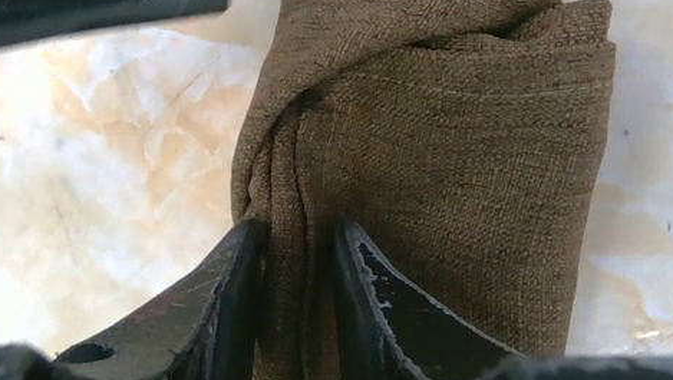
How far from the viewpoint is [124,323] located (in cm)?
8.7

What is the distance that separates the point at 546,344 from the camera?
0.473 ft

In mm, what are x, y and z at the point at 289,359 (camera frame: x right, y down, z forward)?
(-11, 39, 148)

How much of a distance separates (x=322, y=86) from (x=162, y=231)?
0.227 ft

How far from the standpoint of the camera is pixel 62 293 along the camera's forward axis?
0.617 ft

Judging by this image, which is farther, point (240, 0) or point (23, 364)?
point (240, 0)

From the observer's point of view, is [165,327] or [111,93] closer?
[165,327]

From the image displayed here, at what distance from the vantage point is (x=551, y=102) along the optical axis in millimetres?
130

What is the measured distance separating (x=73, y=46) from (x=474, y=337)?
15.2 centimetres

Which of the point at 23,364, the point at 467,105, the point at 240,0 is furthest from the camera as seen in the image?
the point at 240,0

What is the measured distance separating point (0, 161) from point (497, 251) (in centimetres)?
15.2

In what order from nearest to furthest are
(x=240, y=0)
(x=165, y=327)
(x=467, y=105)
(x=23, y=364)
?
1. (x=23, y=364)
2. (x=165, y=327)
3. (x=467, y=105)
4. (x=240, y=0)

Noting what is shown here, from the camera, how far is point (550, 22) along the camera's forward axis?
0.129 m

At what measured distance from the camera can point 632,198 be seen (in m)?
0.145

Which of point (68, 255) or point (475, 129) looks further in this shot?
point (68, 255)

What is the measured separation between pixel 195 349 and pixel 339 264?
0.188 feet

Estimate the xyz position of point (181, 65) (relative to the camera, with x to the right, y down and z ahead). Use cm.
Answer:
(-4.4, -3.5, 17.2)

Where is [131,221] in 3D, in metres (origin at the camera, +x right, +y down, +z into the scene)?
(-0.060, 0.009, 0.180)

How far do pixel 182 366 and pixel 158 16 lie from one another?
5.8 cm

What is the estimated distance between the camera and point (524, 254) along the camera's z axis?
0.139 metres

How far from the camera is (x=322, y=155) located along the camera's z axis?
0.471ft

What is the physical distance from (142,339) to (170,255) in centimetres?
10.1

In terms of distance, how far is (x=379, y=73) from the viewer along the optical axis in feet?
0.451
